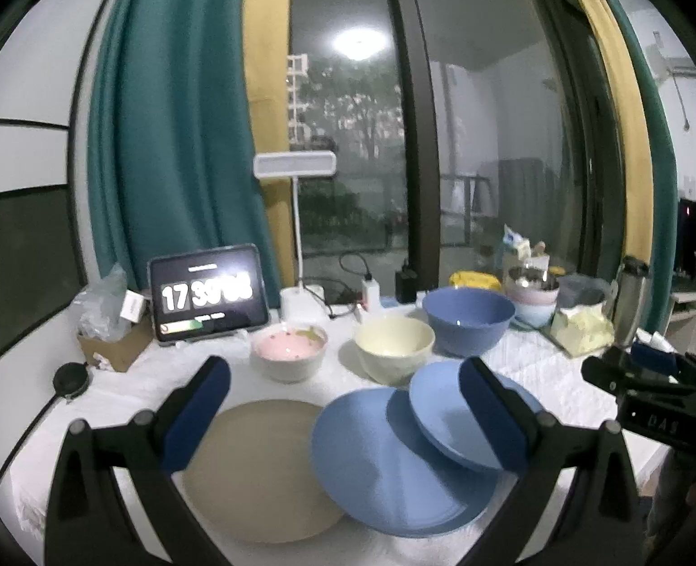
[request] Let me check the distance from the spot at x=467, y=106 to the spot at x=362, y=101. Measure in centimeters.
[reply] approx 31.0 cm
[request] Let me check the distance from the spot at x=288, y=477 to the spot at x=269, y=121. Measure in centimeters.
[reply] approx 58.1 cm
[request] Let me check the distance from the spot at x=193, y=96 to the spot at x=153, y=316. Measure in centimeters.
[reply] approx 46.2 cm
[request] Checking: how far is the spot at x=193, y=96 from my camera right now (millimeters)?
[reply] It's about 411 mm away.
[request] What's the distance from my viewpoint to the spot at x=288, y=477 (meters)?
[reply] Maybe 0.227 m.
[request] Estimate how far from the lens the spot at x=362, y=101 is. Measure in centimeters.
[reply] It's about 62.1 cm away.
